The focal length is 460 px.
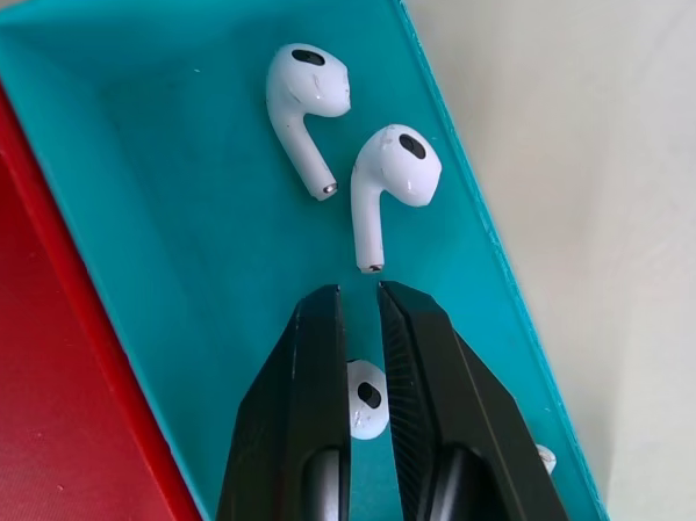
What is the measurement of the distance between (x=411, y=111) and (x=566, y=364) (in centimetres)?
8.0

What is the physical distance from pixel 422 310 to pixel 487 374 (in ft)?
0.054

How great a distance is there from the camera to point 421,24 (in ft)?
0.369

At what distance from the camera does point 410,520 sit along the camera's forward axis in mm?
68

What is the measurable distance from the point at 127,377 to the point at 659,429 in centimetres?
13.9

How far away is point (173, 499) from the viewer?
0.276ft

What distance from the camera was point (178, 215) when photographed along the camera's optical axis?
112mm

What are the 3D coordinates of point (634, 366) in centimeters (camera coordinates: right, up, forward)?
(7.9, -2.9, 12.7)

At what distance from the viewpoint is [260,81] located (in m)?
0.110

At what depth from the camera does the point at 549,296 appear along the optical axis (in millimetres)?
123

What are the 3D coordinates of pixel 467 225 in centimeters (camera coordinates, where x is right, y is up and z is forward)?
(3.0, 0.9, 11.7)

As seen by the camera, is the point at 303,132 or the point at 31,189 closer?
the point at 31,189

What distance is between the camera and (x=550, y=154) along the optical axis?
12.0cm

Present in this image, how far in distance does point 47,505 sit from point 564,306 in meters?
0.149

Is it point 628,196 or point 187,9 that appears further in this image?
point 628,196

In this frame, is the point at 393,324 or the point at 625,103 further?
the point at 625,103

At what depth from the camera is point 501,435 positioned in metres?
0.060

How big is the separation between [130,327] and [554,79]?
116mm

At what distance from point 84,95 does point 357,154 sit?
6.4 centimetres

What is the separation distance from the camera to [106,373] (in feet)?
0.269

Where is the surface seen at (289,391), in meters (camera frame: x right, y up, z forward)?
(-0.008, -0.018, 0.063)
